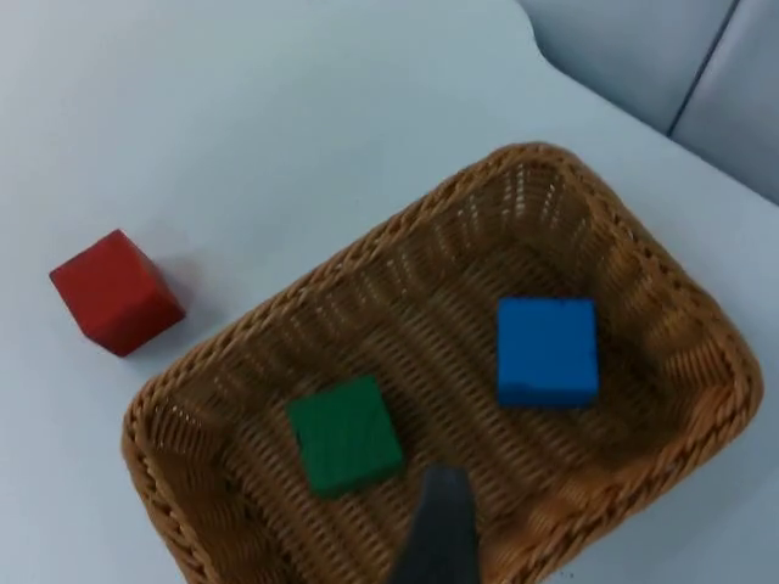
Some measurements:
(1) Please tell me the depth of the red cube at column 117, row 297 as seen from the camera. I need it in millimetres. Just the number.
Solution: 427
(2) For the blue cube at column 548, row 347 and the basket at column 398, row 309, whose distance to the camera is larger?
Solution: basket
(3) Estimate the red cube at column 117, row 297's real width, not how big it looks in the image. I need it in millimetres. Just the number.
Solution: 53
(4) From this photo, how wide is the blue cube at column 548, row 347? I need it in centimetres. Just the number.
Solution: 4.9
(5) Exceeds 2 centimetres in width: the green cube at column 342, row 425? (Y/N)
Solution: Y.
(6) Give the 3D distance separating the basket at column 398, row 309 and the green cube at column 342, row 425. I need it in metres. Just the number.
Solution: 0.096
